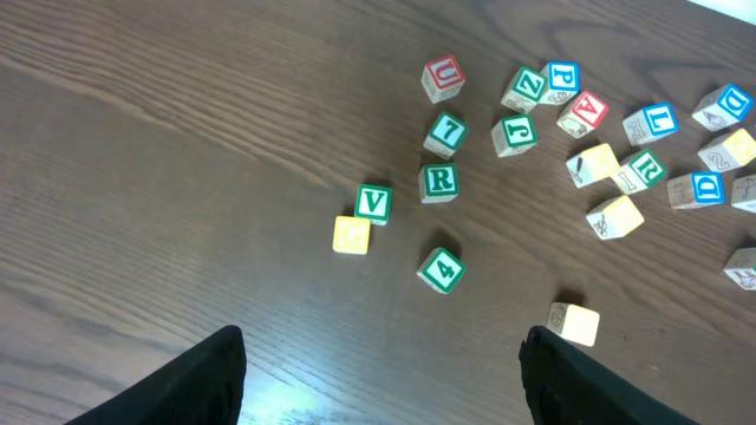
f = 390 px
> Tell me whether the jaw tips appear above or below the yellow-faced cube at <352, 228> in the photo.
The jaw tips appear below the yellow-faced cube at <352, 228> in the photo.
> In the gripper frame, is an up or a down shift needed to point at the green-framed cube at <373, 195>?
You'd move down.
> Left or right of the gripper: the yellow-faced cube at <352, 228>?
I'm going with left.
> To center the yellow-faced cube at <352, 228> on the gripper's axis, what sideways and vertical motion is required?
It's 1.0in to the left and 3.5in down in the gripper's frame.
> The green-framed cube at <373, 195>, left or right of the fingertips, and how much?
0.2in to the left.
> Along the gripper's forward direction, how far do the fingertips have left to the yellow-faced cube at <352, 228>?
It's 8.9in.
